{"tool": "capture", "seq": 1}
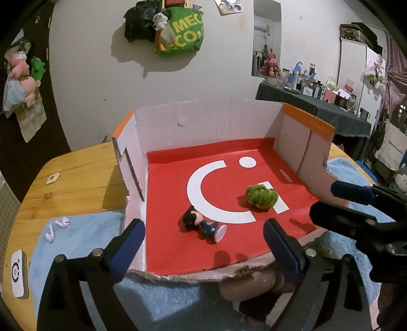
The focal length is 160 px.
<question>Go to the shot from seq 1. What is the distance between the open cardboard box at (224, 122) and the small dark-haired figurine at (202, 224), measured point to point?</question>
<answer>18.1 cm</answer>
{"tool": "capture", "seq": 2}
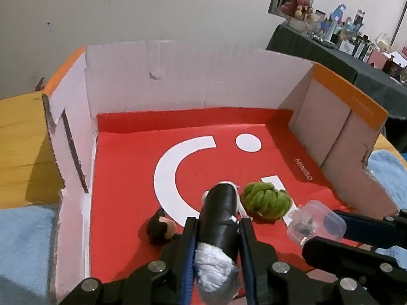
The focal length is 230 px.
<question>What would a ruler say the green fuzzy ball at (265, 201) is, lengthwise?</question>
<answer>4.3 cm</answer>
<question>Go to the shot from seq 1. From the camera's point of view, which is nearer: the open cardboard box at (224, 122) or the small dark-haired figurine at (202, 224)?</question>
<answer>the small dark-haired figurine</answer>
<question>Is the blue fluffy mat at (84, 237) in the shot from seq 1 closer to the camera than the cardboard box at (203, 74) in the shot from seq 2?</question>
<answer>yes</answer>
